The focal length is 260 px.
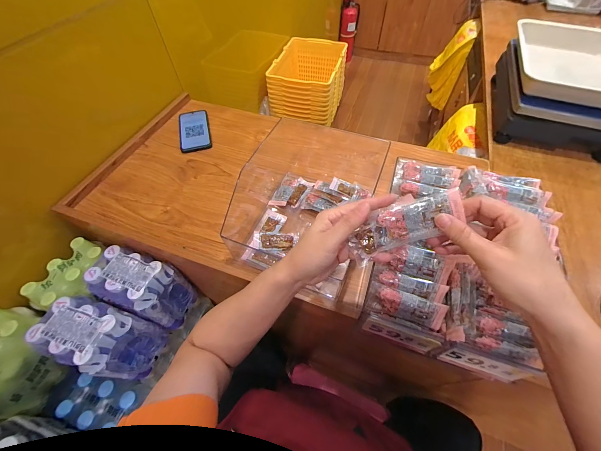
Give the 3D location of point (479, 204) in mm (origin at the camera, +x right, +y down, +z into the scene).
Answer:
(169, -20, 246)

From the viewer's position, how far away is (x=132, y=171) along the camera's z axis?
2.078 feet

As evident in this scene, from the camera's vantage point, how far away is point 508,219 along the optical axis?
0.749 feet

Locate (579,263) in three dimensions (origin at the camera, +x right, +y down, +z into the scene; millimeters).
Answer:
(524, 71, 489)

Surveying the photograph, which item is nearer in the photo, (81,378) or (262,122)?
(81,378)

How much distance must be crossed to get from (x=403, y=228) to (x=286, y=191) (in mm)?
333

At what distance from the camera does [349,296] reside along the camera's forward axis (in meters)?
0.462

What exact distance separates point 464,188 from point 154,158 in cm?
68.6

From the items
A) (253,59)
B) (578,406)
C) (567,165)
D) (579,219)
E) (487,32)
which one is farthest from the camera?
(253,59)

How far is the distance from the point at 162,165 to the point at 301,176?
1.146 feet

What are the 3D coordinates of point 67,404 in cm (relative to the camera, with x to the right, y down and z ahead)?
(-49.0, 37.6, 54.8)

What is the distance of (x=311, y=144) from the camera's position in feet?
2.274

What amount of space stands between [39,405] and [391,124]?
7.031ft

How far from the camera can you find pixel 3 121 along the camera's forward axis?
1.751 ft

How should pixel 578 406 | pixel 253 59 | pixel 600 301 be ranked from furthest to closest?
pixel 253 59 → pixel 600 301 → pixel 578 406

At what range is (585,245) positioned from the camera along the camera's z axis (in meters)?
0.507

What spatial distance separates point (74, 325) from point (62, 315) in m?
0.035

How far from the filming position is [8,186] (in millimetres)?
554

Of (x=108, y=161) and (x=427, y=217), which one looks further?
(x=108, y=161)

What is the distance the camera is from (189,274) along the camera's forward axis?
612mm

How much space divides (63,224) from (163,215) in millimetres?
241

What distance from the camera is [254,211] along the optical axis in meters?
0.551

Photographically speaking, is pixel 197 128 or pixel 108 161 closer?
pixel 108 161
